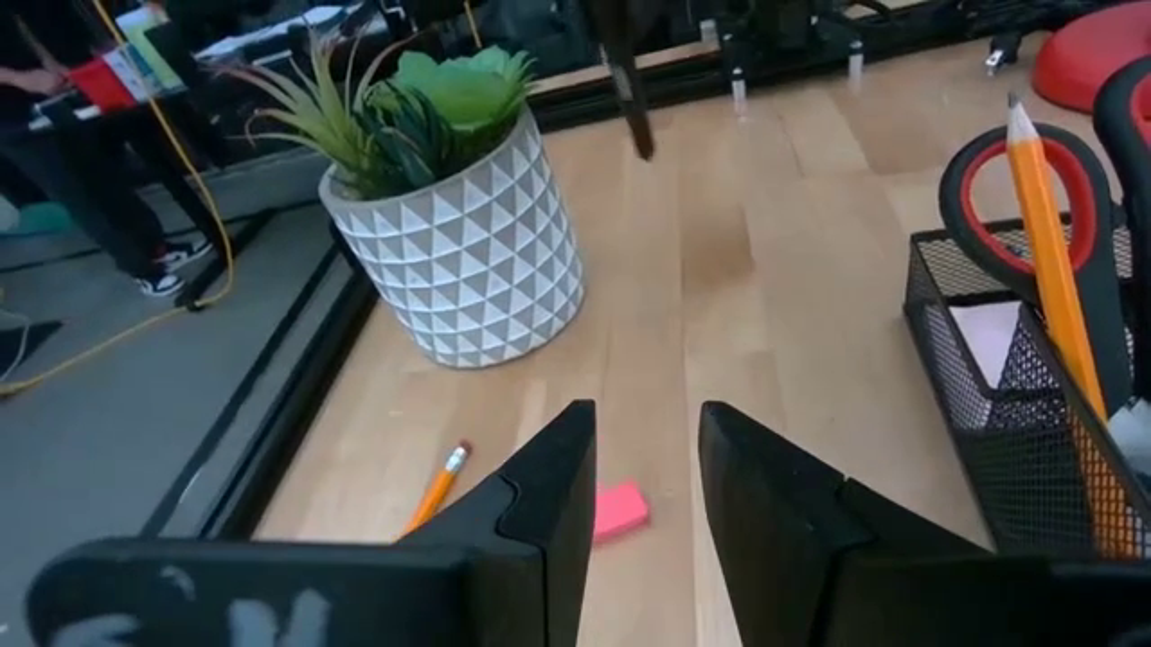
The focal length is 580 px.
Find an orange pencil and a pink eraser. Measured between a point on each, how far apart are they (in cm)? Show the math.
Orange pencil: pixel (450, 468), depth ≈ 30.9 cm
Pink eraser: pixel (621, 505), depth ≈ 26.7 cm
Offset in the image plane ≈ 8.8 cm
Depth offset = 30.9 - 26.7 = 4.2 cm
Total distance = √(offset in the image plane² + depth offset²) = √(8.8² + 4.2²) = 9.8 cm
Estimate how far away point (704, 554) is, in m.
0.25
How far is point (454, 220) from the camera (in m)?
0.30
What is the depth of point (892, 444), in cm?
26.0
